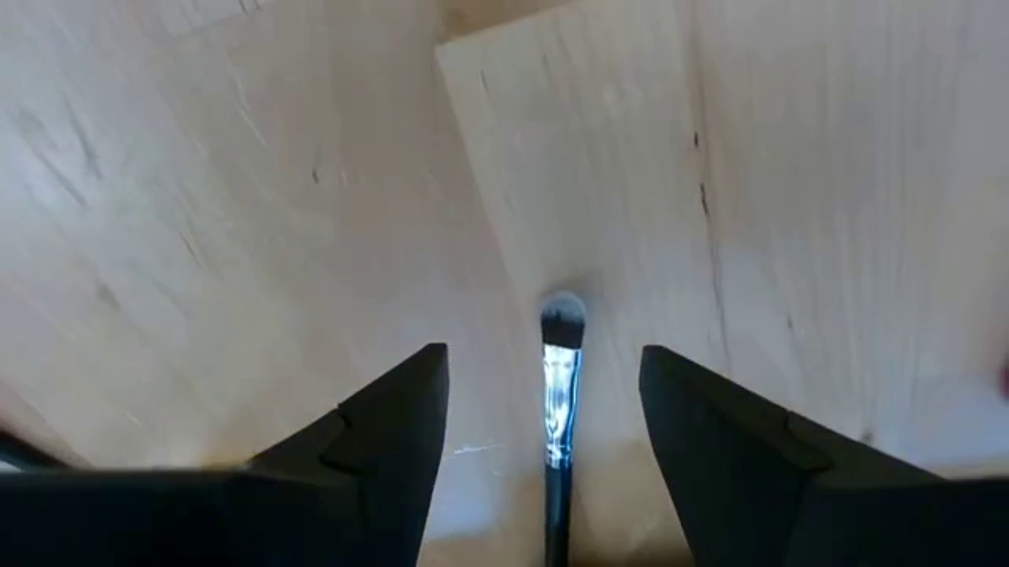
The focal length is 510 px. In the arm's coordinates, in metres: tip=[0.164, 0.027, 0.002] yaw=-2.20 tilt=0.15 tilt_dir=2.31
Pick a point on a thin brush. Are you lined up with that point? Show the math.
Thin brush: at (562, 314)
Spot straight below the gripper: (547, 322)
Offset right in the image ~ 0.004 m
Offset up in the image ~ 0.002 m
Image right, in the arm's axes = (cos(yaw), sin(yaw)) = (cos(-2.20), sin(-2.20)) = (-0.589, -0.808)
Image up, in the arm's axes = (-sin(yaw), cos(yaw)) = (0.808, -0.589)
Move = offset right * image right + offset up * image up = 0.004 * (-0.589, -0.808) + 0.002 * (0.808, -0.589) = (-0.001, -0.004) m
Goal = tip + move = (0.164, 0.027) + (-0.001, -0.004) = (0.163, 0.023) m
Distance to move = sqrt((-0.001)**2 + (-0.004)**2) = 0.004 m
Lined up (within 0.02 m)? 0.004 < 0.02, so yes
